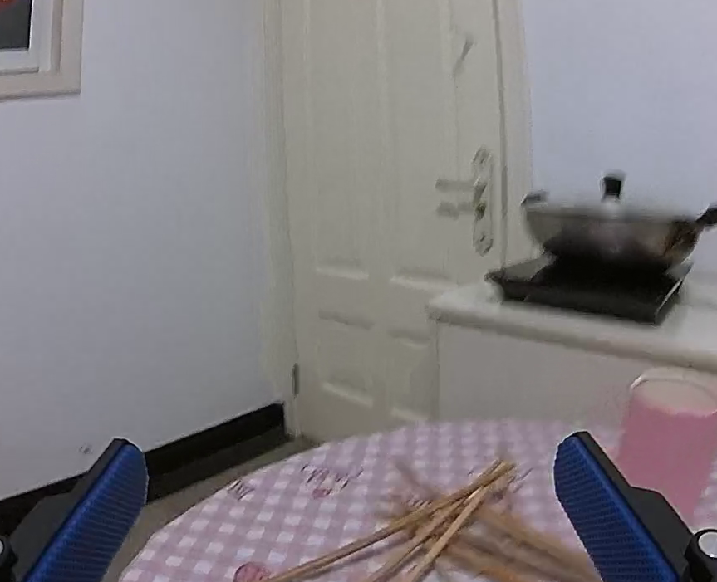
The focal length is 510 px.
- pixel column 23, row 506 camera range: 1.25 metres
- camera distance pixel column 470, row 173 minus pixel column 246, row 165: -0.48 metres
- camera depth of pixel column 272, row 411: 1.92 metres
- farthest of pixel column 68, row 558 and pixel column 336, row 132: pixel column 336, row 132
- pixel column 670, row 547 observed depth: 0.07 metres
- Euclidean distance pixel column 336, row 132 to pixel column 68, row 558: 1.54 metres
